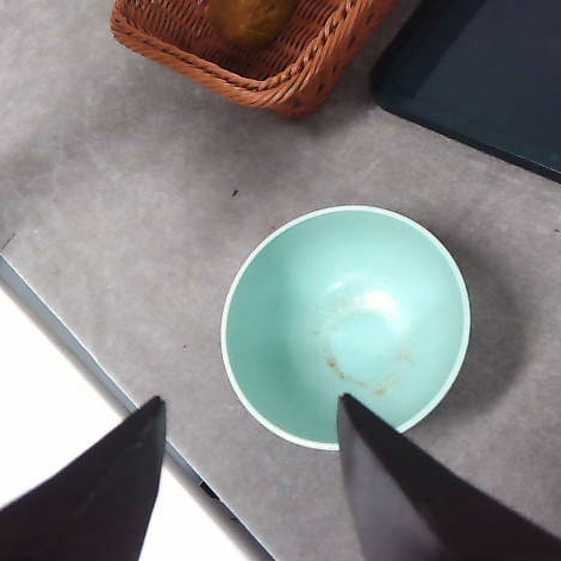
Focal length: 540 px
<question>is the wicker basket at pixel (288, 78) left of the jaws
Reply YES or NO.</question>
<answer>NO.</answer>
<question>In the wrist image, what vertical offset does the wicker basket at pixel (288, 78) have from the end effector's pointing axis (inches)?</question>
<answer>up by 2.8</answer>
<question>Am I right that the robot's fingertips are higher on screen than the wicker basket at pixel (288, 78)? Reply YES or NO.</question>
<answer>NO.</answer>
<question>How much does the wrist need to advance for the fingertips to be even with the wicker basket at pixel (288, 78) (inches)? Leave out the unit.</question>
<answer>8.8</answer>
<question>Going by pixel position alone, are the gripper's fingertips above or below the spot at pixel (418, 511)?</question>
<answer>Above.</answer>
